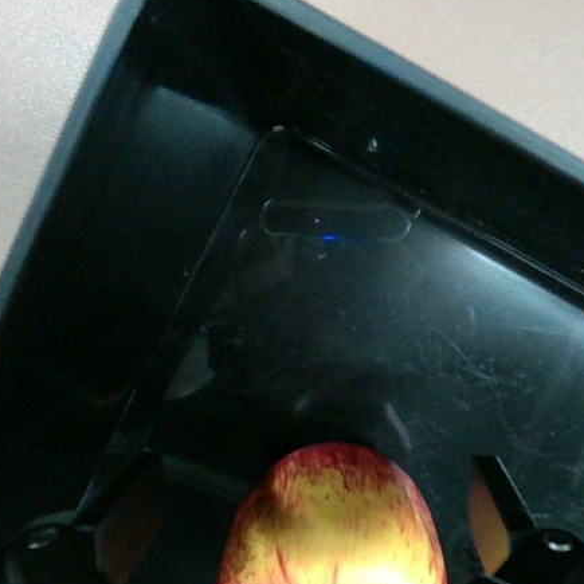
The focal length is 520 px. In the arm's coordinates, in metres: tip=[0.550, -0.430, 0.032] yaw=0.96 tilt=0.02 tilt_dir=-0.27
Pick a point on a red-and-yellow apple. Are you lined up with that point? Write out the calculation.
Red-and-yellow apple: pixel (332, 530)
Spot straight below the gripper: (316, 484)
Offset right in the image ≈ 0.006 m
Offset up in the image ≈ 0.004 m
Image right, in the arm's axes = (cos(yaw), sin(yaw)) = (cos(0.96), sin(0.96)) = (0.574, 0.819)
Image up, in the arm's axes = (-sin(yaw), cos(yaw)) = (-0.819, 0.574)
Move = offset right * image right + offset up * image up = 0.006 * (0.574, 0.819) + 0.004 * (-0.819, 0.574) = (0.000, 0.007) m
Goal = tip + move = (0.550, -0.430) + (0.000, 0.007) = (0.550, -0.423) m
Distance to move = sqrt(0.000^2 + 0.007^2) = 0.007 m
Lined up (within 0.02 m)? 0.007 < 0.02, so yes
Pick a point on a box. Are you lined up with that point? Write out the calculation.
Box: pixel (77, 242)
Spot straight below the gripper: (316, 484)
Offset right in the image ≈ -0.041 m
Offset up in the image ≈ 0.078 m
Image right, in the arm's axes = (cos(yaw), sin(yaw)) = (cos(0.96), sin(0.96)) = (0.574, 0.819)
Image up, in the arm's axes = (-sin(yaw), cos(yaw)) = (-0.819, 0.574)
Move = offset right * image right + offset up * image up = -0.041 * (0.574, 0.819) + 0.078 * (-0.819, 0.574) = (-0.087, 0.011) m
Goal = tip + move = (0.550, -0.430) + (-0.087, 0.011) = (0.463, -0.419) m
Distance to move = sqrt((-0.087)^2 + 0.011^2) = 0.088 m
Lined up (within 0.02 m)? 0.088 >= 0.02, so no
